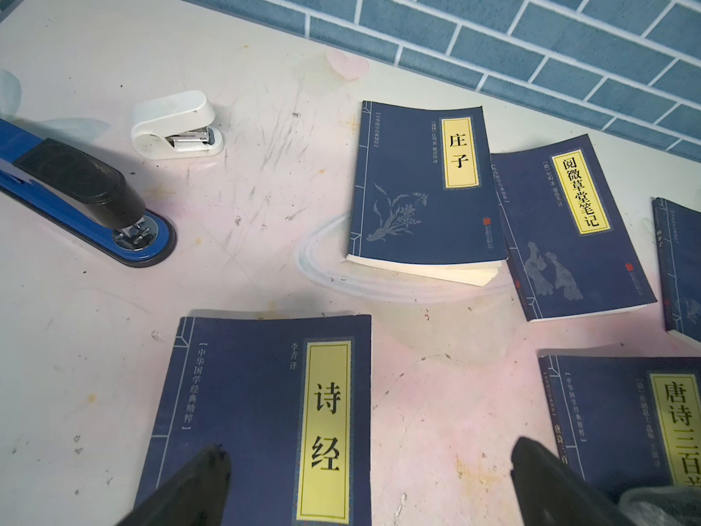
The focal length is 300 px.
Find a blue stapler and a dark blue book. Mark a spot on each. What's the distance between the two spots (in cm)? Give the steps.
Blue stapler: at (60, 182), depth ≈ 17.3 cm
Dark blue book: at (267, 389), depth ≈ 18.8 cm
Difference in the image plane ≈ 16.3 cm
Depth difference = 18.8 - 17.3 = 1.5 cm
Distance = √(difference in the image plane² + depth difference²) = √(16.3² + 1.5²) = 16.4 cm
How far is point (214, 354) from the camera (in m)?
0.197
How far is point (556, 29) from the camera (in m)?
0.362
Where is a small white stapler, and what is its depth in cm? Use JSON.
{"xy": [171, 131], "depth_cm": 23.8}
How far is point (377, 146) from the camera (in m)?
0.301
